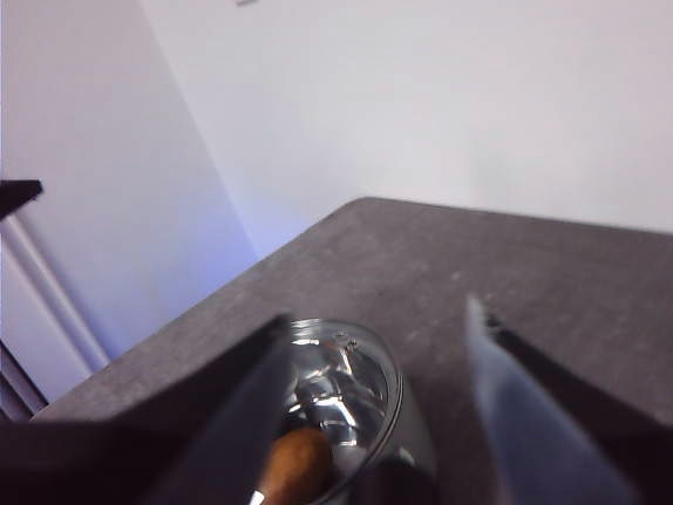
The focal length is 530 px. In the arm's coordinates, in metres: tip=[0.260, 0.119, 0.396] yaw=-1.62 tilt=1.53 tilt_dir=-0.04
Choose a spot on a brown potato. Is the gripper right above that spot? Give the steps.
Brown potato: at (294, 463)
Going straight down, the gripper lands: below the picture
Gap right in the picture ≈ -0.138 m
Gap up in the picture ≈ 0.231 m
Picture right, in the arm's axes = (cos(yaw), sin(yaw)) = (cos(-1.62), sin(-1.62)) = (-0.049, -0.999)
Picture up, in the arm's axes = (-sin(yaw), cos(yaw)) = (0.999, -0.049)
Move = gap right · picture right + gap up · picture up = -0.138 · (-0.049, -0.999) + 0.231 · (0.999, -0.049) = (0.238, 0.127) m
Target = tip + move = (0.260, 0.119) + (0.238, 0.127) = (0.498, 0.246) m
Length of the move = √(0.238² + 0.127²) = 0.270 m
Lined up (within 0.02 m)? 0.270 ≥ 0.02, so no
